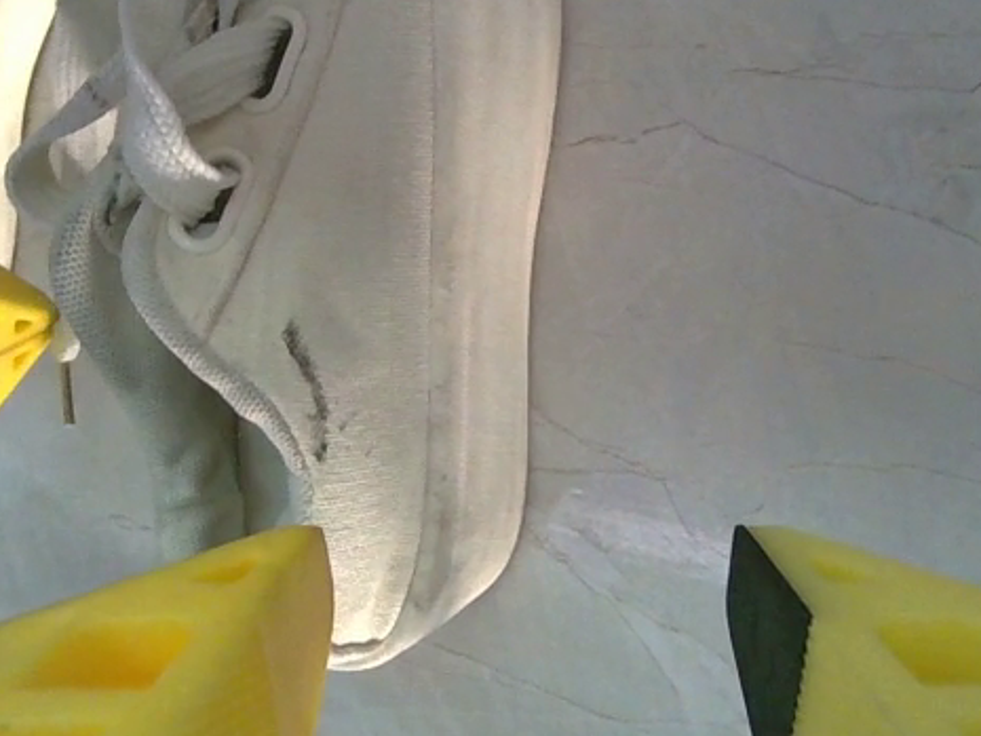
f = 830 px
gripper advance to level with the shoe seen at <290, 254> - 8.0 centimetres.
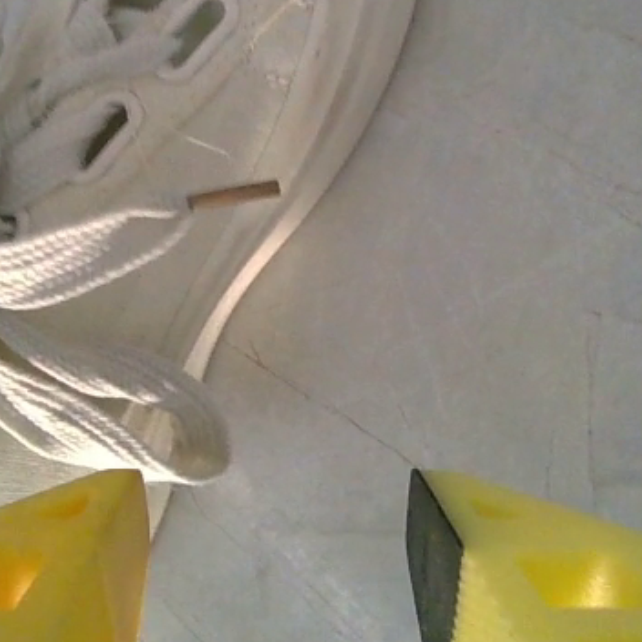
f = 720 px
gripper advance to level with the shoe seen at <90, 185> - 7.7 centimetres.
